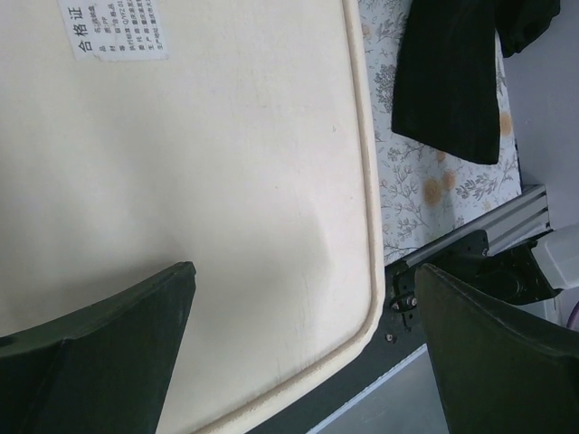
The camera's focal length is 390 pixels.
point <558, 185> distance from lens: 66.5cm
lens-to-point <204, 217> distance: 15.5cm
nearest to cam (point <564, 153>|point <165, 221>): point <165, 221>
point <78, 55> z-depth: 13.1cm
